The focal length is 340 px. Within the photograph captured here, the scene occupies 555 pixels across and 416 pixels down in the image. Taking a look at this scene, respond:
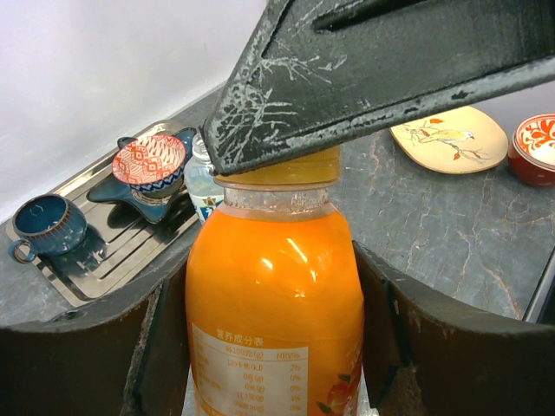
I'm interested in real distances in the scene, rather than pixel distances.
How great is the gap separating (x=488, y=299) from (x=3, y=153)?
757 mm

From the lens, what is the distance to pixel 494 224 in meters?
0.514

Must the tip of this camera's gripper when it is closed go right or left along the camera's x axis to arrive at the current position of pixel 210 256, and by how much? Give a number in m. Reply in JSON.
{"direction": "left", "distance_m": 0.019}

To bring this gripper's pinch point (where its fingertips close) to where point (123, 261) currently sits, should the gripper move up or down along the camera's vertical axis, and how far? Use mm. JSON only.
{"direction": "down", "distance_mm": 59}

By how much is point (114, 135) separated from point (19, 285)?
12.73 inches

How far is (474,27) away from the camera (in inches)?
2.45

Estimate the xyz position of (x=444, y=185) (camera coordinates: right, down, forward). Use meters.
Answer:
(0.271, -0.041, 0.567)

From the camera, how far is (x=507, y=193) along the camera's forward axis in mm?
549

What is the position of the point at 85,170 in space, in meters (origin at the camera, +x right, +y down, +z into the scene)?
(-0.365, -0.072, 0.624)

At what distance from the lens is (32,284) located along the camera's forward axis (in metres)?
0.486

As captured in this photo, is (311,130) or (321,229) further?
(321,229)

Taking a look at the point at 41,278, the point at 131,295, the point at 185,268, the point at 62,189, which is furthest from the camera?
the point at 62,189

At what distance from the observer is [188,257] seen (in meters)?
0.112

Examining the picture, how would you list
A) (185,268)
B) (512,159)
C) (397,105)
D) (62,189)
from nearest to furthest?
(397,105)
(185,268)
(512,159)
(62,189)

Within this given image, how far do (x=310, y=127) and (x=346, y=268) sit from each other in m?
0.046

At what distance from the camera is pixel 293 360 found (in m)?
0.093

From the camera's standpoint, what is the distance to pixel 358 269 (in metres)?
0.119

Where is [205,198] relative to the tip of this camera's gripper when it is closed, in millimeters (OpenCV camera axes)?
(-89, -31, 250)

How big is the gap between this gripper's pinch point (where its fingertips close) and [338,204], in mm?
414

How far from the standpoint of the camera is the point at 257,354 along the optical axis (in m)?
0.092

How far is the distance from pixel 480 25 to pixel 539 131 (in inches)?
24.95

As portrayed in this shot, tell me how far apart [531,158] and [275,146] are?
0.579m

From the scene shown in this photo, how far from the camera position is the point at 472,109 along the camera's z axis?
647mm

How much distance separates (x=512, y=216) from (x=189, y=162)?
486 millimetres

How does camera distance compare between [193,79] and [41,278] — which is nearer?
[41,278]

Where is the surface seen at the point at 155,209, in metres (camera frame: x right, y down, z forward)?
(-0.201, 0.000, 0.536)
